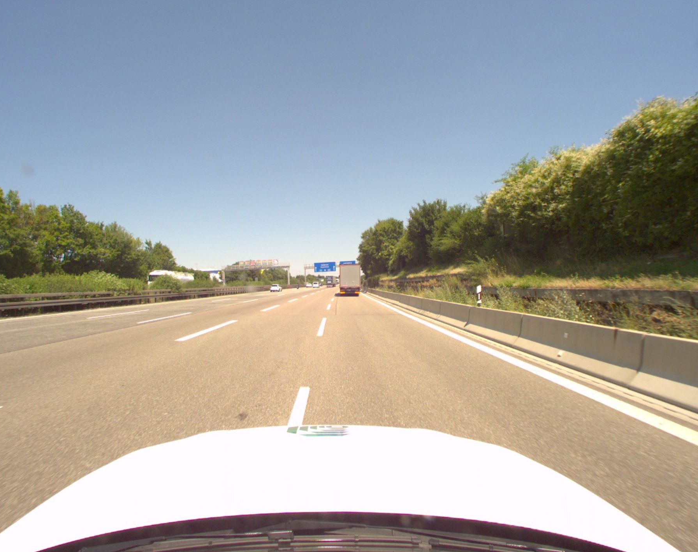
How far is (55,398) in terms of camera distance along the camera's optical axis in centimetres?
488

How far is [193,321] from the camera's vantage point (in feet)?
52.5

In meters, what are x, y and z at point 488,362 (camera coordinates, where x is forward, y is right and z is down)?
(7.67, 2.67, 1.68)

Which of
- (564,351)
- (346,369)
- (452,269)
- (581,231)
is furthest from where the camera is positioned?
(452,269)

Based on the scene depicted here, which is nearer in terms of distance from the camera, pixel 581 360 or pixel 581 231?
pixel 581 360

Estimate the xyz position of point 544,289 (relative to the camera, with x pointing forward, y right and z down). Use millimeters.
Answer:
(11098, 5348, 375)

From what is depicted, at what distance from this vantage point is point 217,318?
17.3 meters

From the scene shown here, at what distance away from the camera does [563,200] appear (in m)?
12.8

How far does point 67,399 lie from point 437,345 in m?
7.83

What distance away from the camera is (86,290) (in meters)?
23.6

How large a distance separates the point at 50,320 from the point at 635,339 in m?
20.5

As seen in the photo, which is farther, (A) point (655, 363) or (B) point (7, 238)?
(B) point (7, 238)

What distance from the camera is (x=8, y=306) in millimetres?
17100

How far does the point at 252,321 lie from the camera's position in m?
16.0

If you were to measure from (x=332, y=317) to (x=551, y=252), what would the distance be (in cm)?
933

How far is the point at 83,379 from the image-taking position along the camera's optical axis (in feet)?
19.4

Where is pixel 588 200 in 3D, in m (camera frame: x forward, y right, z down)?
(11.84, 6.90, -2.18)

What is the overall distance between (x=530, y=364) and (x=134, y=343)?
9680 millimetres

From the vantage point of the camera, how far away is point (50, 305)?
1979cm

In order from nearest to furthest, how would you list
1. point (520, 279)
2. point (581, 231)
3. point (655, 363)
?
point (655, 363) < point (581, 231) < point (520, 279)

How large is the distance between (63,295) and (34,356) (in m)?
16.6

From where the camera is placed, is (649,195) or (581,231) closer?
(649,195)

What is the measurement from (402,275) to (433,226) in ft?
31.5
